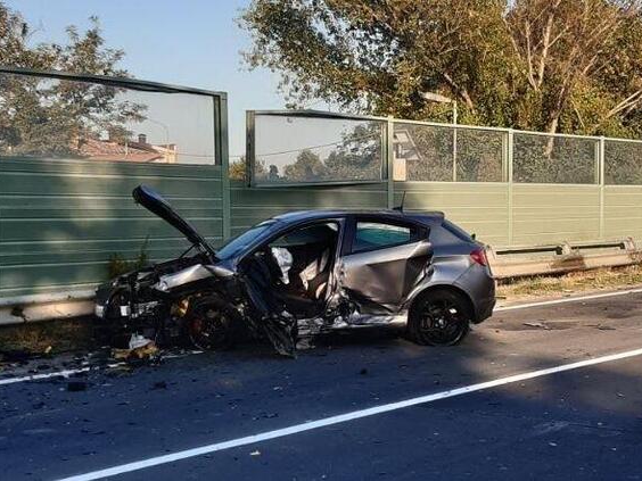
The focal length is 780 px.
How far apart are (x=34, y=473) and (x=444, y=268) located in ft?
16.9

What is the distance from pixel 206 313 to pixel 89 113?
3.25m

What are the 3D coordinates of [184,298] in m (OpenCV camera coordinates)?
(-1.41, 0.60, 8.04)

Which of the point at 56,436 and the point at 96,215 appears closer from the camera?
the point at 56,436

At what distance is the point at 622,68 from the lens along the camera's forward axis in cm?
2472

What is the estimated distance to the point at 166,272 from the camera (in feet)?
26.6

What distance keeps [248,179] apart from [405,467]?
7131 millimetres

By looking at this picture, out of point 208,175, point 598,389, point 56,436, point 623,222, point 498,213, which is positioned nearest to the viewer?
point 56,436

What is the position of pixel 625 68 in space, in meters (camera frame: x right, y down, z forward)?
(9.61, -5.43, 24.50)

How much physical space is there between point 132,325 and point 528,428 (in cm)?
429

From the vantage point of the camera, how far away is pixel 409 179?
1347 cm

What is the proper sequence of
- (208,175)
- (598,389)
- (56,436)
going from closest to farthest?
1. (56,436)
2. (598,389)
3. (208,175)

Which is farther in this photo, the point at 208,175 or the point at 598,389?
the point at 208,175

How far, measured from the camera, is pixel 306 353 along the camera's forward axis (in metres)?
8.35

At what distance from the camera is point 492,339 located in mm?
9214

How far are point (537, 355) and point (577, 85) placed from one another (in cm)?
1619

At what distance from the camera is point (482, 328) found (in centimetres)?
1000

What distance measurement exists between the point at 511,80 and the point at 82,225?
49.5 feet

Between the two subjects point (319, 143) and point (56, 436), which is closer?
point (56, 436)

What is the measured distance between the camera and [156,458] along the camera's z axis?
16.2 feet

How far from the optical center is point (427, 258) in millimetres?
8666

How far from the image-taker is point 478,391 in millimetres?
6639

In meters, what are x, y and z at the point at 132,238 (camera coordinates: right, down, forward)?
(-2.46, -0.03, 10.14)
